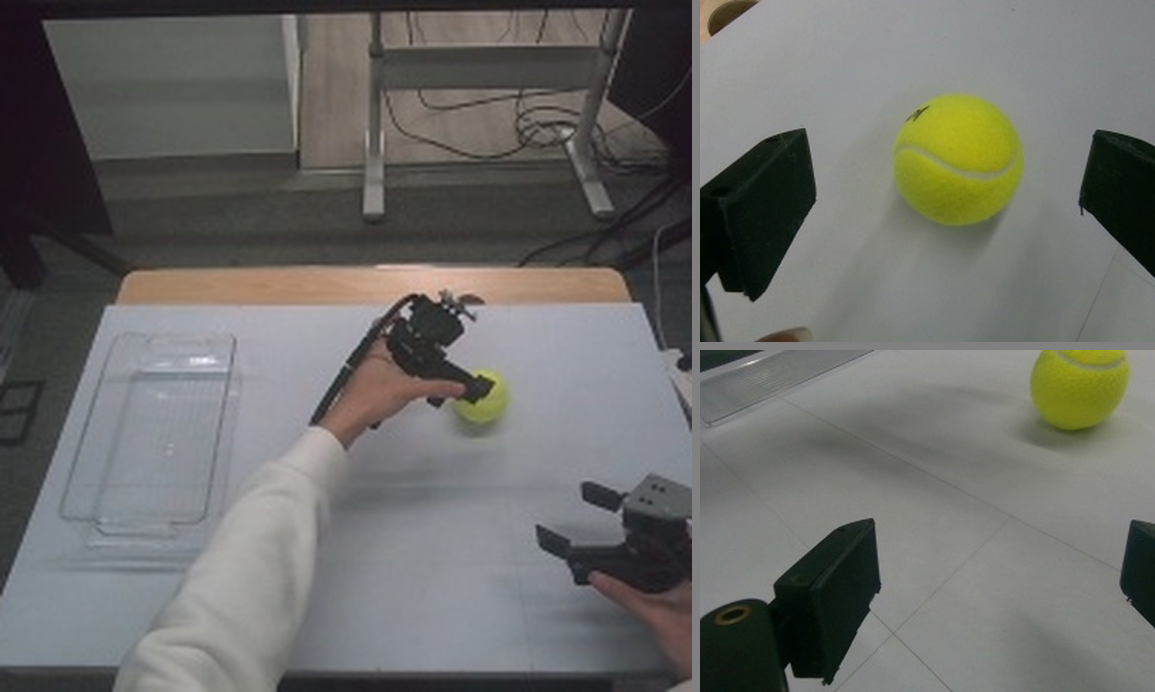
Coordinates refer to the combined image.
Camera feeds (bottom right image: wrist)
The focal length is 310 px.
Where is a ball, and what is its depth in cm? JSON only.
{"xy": [1080, 386], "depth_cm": 19.8}
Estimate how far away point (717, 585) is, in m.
0.179
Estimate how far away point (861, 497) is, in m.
0.219
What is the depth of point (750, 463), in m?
0.266
